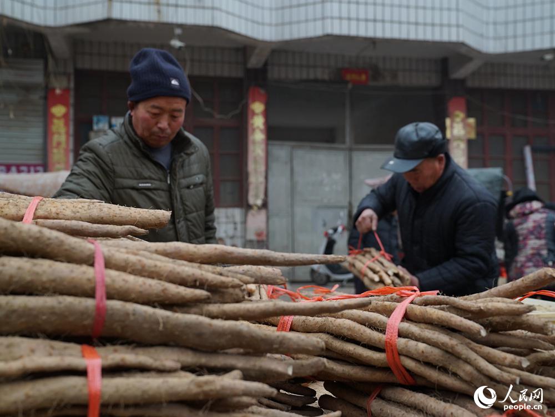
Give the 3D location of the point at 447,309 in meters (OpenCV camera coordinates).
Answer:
(0.52, 0.31, 1.59)

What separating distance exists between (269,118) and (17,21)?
4626mm

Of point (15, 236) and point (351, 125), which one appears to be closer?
point (15, 236)

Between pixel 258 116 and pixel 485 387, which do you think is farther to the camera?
pixel 258 116

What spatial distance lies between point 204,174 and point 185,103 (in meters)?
0.50

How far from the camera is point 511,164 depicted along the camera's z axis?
11.3 meters

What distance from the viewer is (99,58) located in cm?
942

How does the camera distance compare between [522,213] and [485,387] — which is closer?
[485,387]

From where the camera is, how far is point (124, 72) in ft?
31.6

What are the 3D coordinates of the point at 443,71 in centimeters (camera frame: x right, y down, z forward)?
(341, -281, 1072)

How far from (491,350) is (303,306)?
22.3 inches

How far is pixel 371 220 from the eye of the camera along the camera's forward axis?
12.1ft

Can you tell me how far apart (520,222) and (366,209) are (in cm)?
319

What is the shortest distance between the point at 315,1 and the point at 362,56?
2.08 m

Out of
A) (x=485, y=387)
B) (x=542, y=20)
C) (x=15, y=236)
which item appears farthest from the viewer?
(x=542, y=20)

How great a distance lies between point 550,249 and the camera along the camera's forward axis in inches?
227

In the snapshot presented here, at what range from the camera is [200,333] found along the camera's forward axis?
49.9 inches

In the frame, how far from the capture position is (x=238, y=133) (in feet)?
33.3

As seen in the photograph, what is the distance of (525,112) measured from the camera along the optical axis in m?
11.3

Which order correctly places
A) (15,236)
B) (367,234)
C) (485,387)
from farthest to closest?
(367,234) → (485,387) → (15,236)

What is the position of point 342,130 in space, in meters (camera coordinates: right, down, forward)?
(1.34, -1.62, 10.87)

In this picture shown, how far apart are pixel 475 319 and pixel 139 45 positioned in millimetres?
9212

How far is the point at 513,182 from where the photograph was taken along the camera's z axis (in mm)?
11320
